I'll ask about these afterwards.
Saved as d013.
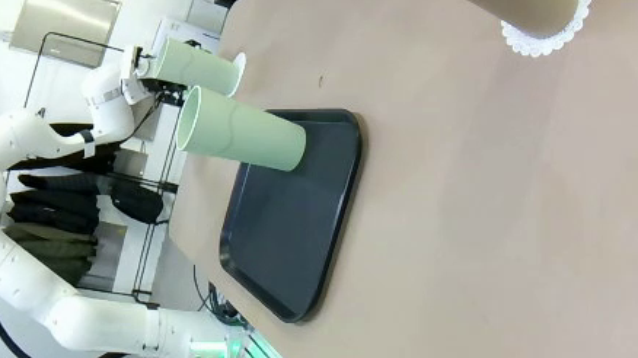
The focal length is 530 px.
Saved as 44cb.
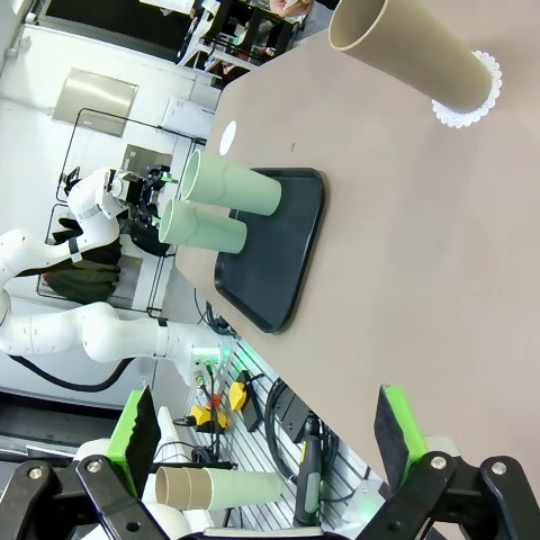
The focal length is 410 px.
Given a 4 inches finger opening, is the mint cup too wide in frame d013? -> no
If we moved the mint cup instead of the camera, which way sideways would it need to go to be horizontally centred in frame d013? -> right
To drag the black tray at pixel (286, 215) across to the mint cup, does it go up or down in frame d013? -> up
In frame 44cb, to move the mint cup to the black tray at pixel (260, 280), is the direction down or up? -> down
